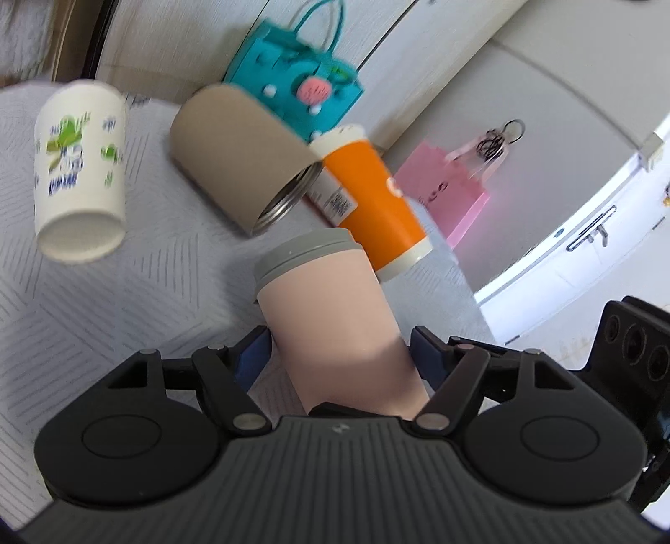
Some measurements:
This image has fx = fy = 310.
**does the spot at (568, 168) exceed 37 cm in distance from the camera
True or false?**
True

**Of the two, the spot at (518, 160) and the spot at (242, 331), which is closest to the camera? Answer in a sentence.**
The nearer to the camera, of the spot at (518, 160) and the spot at (242, 331), is the spot at (242, 331).

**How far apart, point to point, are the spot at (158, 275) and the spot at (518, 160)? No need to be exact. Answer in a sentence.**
From the spot at (158, 275) to the spot at (518, 160) it is 93 cm.

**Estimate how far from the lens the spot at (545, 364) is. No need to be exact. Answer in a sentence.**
The camera's distance to the spot at (545, 364) comes out to 8 cm.

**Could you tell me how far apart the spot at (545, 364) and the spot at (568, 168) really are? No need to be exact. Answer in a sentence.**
The actual distance between the spot at (545, 364) and the spot at (568, 168) is close to 84 cm.

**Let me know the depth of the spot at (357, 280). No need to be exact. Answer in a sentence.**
The z-distance from the camera to the spot at (357, 280) is 14 cm.

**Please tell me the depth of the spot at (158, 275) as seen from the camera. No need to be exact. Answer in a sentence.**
The spot at (158, 275) is at a depth of 16 cm.

